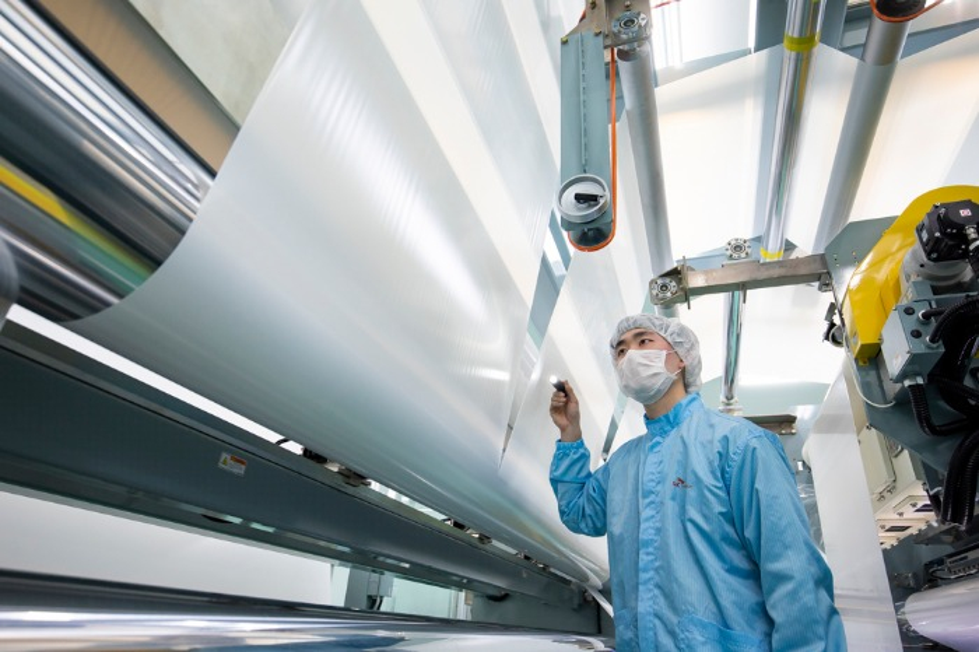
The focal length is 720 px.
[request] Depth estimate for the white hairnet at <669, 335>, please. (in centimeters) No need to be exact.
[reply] 190 centimeters
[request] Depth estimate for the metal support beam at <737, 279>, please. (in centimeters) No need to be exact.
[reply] 241 centimeters
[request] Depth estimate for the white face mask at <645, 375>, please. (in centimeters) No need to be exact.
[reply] 182 centimeters
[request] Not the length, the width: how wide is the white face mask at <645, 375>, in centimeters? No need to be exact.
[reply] 17 centimeters
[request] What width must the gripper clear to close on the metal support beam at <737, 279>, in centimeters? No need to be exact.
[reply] 8 centimeters
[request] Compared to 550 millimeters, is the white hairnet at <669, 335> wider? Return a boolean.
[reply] false
